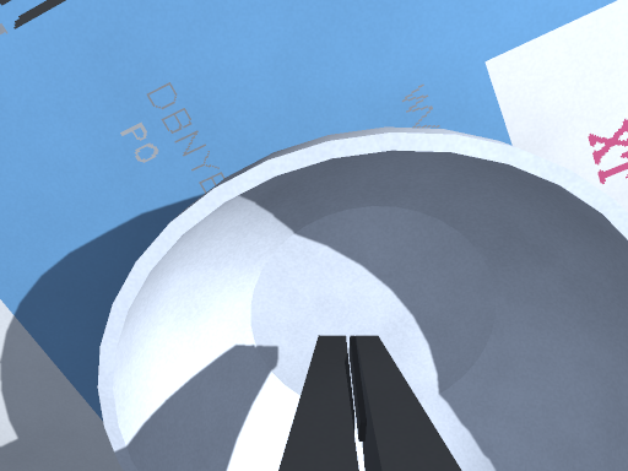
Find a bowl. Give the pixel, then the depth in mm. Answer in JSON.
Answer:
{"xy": [398, 266], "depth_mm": 140}

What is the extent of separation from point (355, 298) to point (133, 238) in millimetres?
58

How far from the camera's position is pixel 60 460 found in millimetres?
173

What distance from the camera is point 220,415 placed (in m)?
0.15

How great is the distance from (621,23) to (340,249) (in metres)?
0.08

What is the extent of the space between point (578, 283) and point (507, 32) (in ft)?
0.19

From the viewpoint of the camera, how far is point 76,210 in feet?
0.45

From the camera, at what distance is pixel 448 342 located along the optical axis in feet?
0.49

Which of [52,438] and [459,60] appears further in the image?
[52,438]

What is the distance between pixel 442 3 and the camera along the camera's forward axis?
11.7 cm

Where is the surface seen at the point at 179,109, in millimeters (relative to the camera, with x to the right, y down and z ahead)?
(-30, -29, 127)

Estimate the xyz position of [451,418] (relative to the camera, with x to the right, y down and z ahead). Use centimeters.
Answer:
(3.8, 5.1, 15.6)

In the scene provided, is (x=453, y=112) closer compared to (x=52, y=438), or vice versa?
(x=453, y=112)

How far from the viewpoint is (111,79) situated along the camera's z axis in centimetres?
12.4

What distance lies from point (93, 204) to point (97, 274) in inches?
0.78

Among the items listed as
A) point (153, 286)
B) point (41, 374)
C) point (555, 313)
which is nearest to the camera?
point (153, 286)

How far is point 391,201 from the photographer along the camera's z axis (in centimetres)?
13.1

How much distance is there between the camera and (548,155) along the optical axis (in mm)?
132
